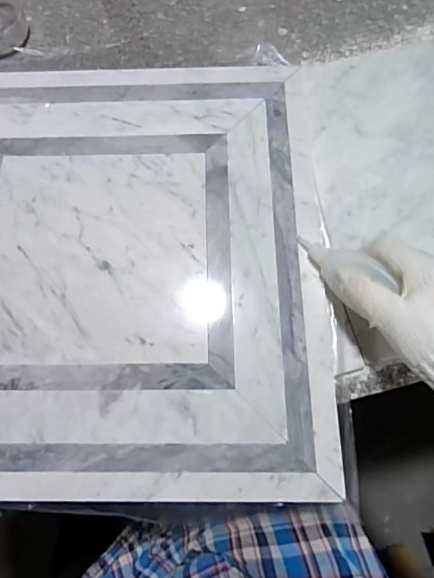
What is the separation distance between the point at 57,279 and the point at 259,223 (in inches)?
7.39

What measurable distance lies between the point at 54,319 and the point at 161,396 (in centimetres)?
11.3

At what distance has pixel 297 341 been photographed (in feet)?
1.330

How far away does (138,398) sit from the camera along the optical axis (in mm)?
391

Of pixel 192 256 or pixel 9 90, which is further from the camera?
pixel 9 90

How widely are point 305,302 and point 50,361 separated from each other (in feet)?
0.725

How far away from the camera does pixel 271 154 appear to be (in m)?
0.445

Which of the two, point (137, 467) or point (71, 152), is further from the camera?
point (71, 152)

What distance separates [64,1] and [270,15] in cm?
24.8

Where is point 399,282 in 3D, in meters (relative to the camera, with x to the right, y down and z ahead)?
(0.136, -0.006, 0.362)

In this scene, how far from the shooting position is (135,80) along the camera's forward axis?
1.523 ft

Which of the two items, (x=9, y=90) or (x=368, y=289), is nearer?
(x=368, y=289)

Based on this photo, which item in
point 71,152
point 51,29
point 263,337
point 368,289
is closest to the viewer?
point 368,289

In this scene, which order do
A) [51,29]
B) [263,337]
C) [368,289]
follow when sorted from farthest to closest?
1. [51,29]
2. [263,337]
3. [368,289]

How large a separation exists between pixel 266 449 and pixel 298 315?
0.109 m

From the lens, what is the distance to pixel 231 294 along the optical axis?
16.22 inches

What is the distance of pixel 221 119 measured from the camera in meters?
0.456

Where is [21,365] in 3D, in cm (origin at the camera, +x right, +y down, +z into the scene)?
(-16.4, 6.3, 39.6)

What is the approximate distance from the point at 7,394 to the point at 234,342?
191 mm

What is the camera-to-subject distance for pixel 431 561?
1.094 meters

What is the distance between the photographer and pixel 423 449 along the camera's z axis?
1.143m

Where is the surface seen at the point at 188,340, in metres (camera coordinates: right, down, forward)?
(-0.024, 0.041, 0.401)

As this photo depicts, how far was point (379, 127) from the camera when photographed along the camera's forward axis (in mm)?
468
